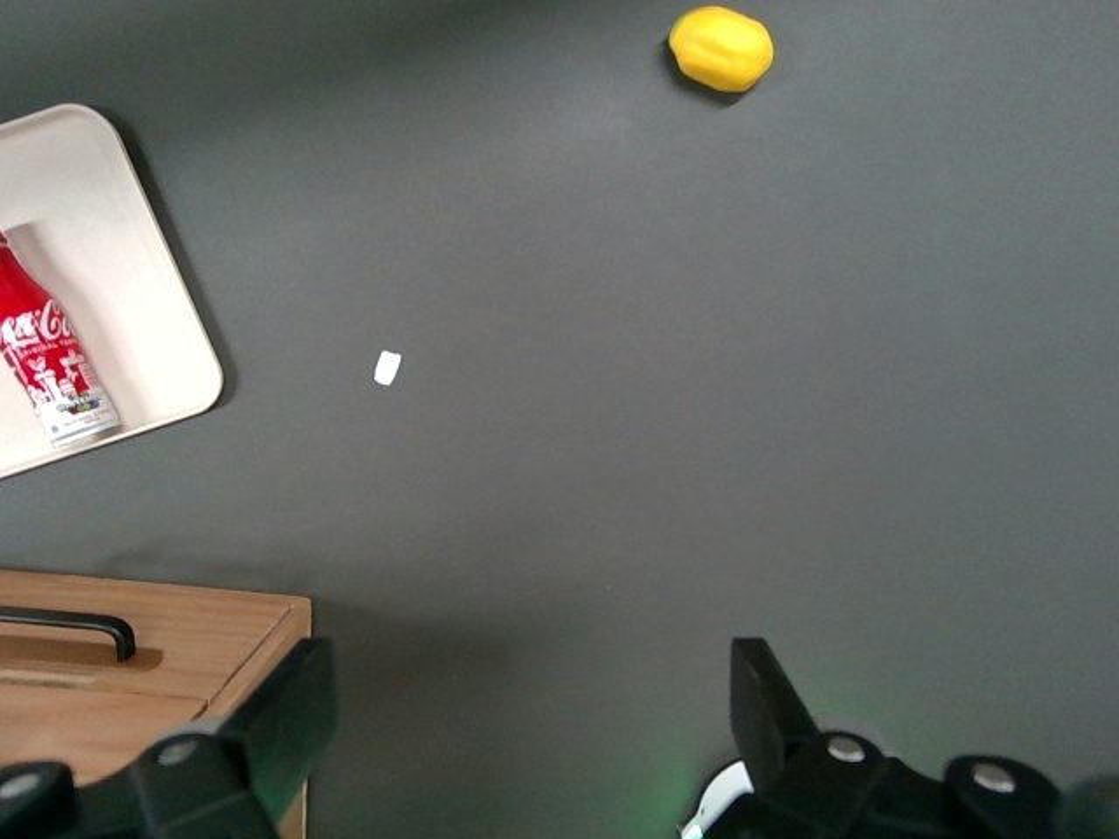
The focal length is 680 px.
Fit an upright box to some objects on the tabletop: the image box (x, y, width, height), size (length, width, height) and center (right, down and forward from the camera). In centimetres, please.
yellow lemon: [668, 5, 107, 88]; [8.0, 5.3, 4.4]; [12.6, -29.4, 53.7] cm

